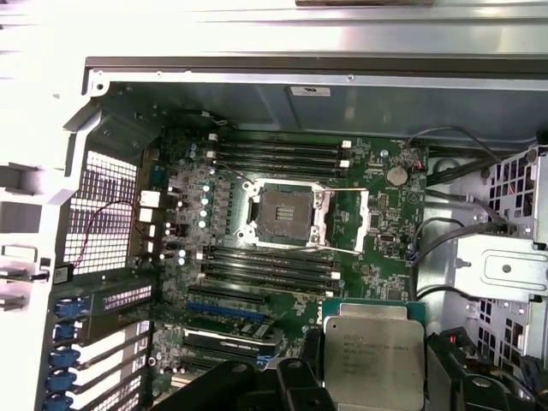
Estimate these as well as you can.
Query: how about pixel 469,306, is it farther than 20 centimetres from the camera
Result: yes
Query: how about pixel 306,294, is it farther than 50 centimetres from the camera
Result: no
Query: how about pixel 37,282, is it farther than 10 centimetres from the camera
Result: yes
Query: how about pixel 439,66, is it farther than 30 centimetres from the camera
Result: no
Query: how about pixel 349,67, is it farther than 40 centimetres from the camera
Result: no
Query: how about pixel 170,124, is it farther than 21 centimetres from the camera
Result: yes
